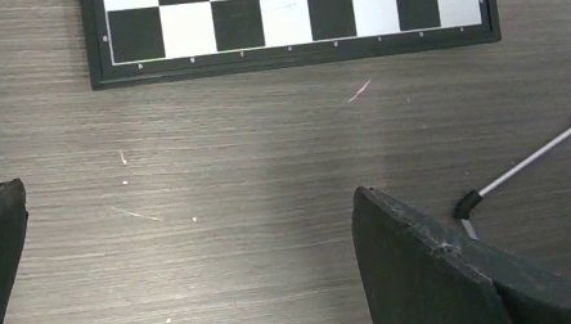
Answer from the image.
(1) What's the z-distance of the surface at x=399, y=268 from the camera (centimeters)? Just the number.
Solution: 12.2
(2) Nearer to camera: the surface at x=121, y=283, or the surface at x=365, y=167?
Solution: surface at x=121, y=283
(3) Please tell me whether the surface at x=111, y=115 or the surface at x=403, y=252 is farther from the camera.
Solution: surface at x=111, y=115
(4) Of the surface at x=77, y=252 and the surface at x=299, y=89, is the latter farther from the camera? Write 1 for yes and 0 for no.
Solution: 1
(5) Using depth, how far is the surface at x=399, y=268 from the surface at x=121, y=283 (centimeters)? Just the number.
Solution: 29.6
